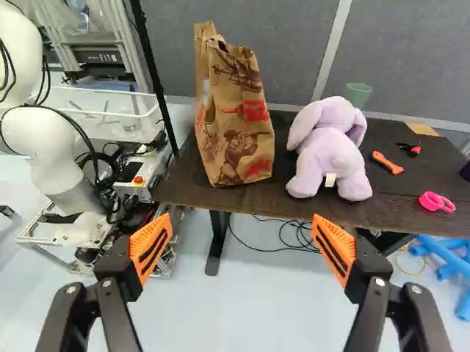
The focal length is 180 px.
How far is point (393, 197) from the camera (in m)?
0.510
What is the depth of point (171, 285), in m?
0.890
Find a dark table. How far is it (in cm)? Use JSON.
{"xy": [257, 196], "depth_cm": 49.7}
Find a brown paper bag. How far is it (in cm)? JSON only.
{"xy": [236, 120], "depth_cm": 36.3}
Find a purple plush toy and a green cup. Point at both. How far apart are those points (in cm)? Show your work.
Purple plush toy: at (330, 150), depth ≈ 43.0 cm
Green cup: at (358, 94), depth ≈ 65.3 cm
Gap across the image ≈ 34.1 cm
Depth gap = 65.3 − 43.0 = 22.3 cm
Total distance = √(gap across the image² + depth gap²) = √(34.1² + 22.3²) = 40.7 cm
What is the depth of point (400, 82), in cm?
78.4
